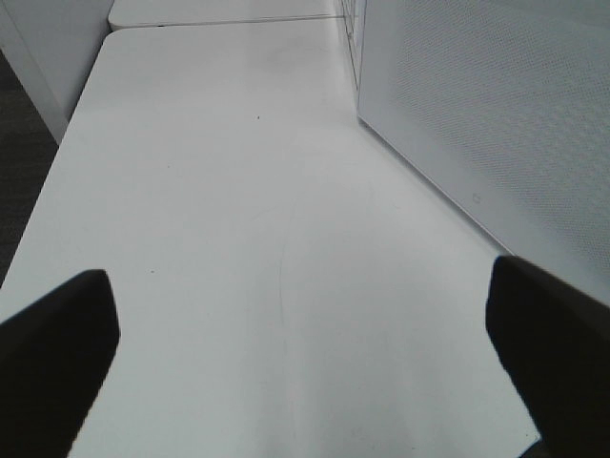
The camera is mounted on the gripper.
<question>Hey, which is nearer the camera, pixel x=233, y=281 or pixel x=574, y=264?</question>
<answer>pixel x=574, y=264</answer>
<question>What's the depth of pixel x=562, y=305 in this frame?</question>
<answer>roughly 9.3 cm</answer>
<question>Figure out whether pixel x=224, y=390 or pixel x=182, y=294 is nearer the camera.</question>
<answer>pixel x=224, y=390</answer>
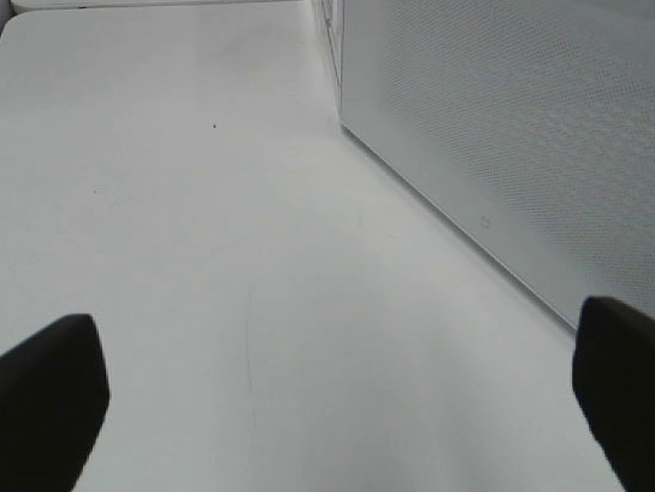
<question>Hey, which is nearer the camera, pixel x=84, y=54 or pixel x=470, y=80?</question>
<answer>pixel x=470, y=80</answer>
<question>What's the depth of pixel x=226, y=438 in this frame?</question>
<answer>roughly 35.9 cm</answer>
